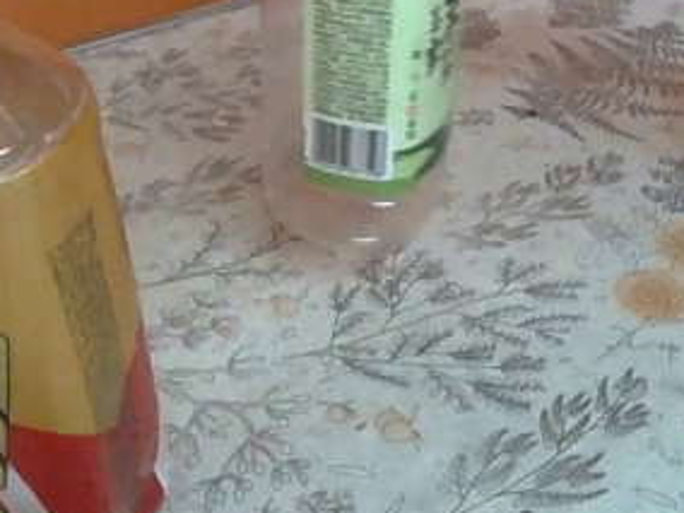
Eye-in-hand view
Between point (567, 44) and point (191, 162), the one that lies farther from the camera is point (567, 44).
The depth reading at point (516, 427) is 31 cm.
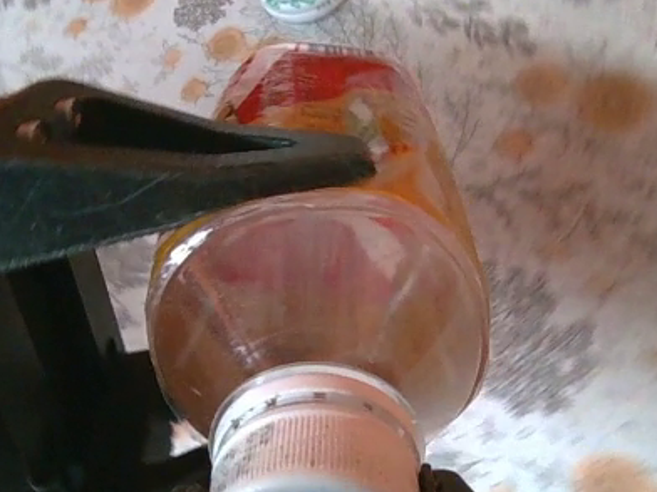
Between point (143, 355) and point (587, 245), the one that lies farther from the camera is point (587, 245).
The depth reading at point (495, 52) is 40 cm.
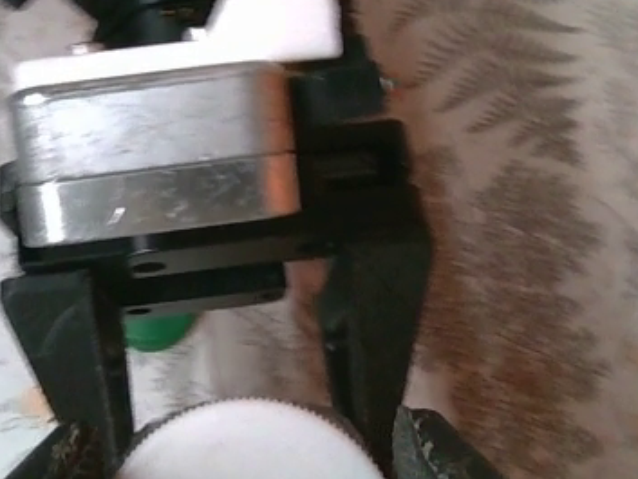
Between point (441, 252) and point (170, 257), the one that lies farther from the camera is point (441, 252).
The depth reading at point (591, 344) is 31 cm.
